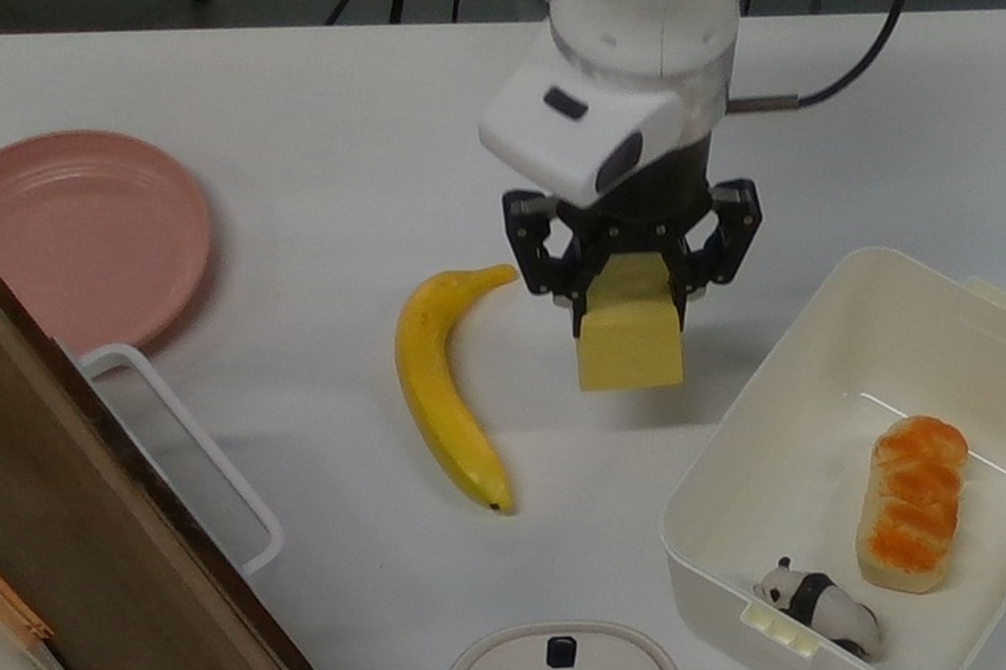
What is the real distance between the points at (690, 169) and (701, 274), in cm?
11.0
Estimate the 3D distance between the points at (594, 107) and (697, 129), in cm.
6.0
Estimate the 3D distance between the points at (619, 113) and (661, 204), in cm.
8.5
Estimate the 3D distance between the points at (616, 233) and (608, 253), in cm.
1.8
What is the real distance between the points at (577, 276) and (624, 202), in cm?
8.7
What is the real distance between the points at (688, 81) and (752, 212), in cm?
13.1
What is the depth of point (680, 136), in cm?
67.6
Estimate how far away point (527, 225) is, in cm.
75.3
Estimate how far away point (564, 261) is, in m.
0.805
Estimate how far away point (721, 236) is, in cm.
79.8
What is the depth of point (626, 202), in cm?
71.6
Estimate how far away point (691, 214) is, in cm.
76.7
